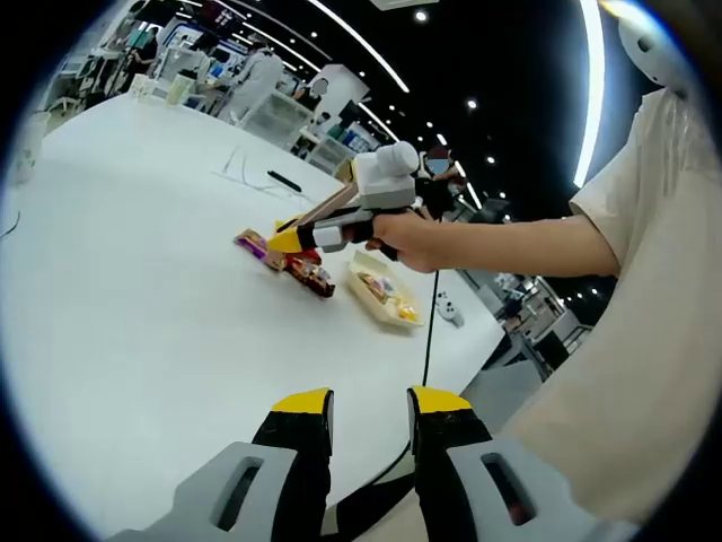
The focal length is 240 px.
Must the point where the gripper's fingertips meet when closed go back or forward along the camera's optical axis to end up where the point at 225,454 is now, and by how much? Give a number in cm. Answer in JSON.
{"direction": "back", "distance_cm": 7.7}

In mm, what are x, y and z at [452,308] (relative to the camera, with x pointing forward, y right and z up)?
(732, 276, -103)

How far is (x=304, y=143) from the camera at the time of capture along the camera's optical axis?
2868 millimetres

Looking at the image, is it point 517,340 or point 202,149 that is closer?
point 202,149

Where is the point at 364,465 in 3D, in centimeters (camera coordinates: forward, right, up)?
(18.7, -0.2, -19.1)

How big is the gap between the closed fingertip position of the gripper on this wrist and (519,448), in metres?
0.091

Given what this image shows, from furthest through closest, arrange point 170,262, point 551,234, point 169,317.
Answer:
point 551,234, point 170,262, point 169,317

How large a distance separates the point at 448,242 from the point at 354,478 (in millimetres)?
274

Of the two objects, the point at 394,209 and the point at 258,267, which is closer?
the point at 394,209

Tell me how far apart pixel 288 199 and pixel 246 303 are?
1.278 feet

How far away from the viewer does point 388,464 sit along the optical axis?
203mm

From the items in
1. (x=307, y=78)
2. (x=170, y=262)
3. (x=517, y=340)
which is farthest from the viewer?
(x=307, y=78)

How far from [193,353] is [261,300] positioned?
118mm

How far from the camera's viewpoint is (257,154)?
0.676 metres

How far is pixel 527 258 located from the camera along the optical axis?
0.845 ft

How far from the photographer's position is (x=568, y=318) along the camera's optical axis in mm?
4213

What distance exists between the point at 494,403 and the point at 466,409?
0.488 m

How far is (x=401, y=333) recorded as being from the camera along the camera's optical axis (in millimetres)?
455

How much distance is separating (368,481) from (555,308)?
610.3 cm

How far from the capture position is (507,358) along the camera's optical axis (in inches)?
102.81

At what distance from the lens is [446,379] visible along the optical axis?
0.437 metres

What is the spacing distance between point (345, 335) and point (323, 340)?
1.82 inches

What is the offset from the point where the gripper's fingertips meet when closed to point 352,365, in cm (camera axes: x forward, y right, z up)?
(17.3, -1.6, -6.5)

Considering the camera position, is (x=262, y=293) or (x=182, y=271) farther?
(x=262, y=293)

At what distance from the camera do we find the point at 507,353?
2.701 metres

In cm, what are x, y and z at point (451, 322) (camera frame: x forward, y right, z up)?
(74.9, 28.1, -15.1)

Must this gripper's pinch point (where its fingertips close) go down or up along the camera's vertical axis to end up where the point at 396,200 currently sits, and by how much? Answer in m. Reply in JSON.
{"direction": "up", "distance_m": 0.136}
